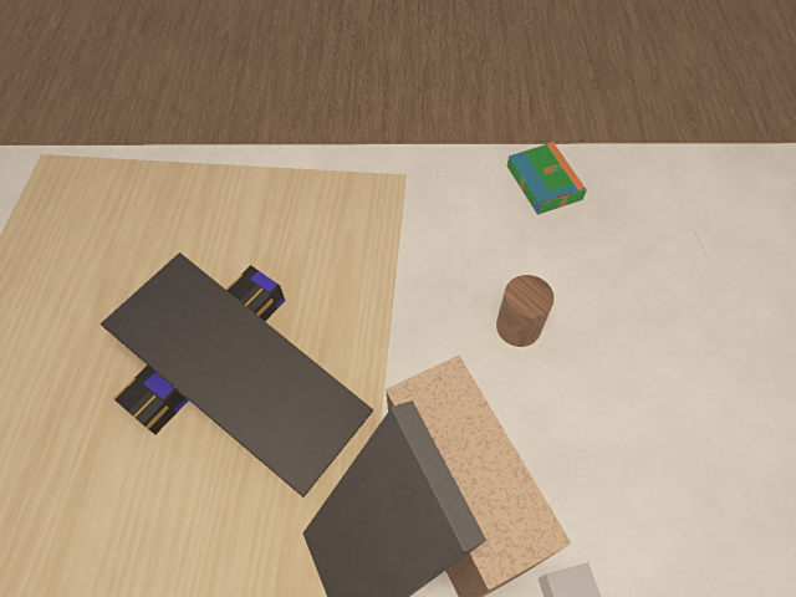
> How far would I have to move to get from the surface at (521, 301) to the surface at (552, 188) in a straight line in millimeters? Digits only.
138
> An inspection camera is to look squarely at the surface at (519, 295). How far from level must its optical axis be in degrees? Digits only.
90
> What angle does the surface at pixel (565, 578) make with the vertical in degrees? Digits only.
90
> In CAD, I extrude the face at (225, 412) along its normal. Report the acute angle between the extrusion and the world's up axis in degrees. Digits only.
12
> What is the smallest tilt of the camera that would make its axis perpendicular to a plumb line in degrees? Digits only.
60
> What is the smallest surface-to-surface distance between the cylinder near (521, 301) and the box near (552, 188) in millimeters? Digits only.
91
